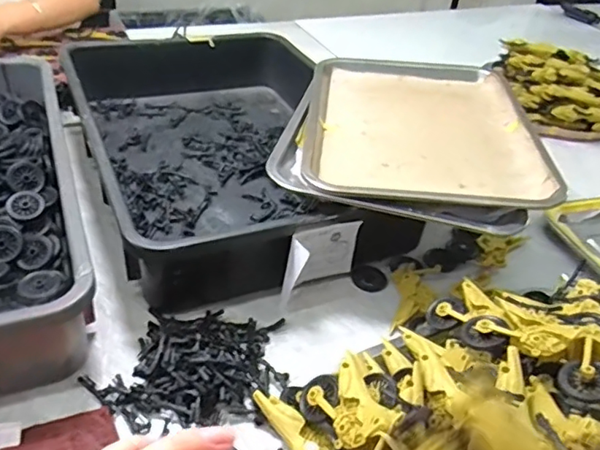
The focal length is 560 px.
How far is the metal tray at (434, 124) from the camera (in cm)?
68.0
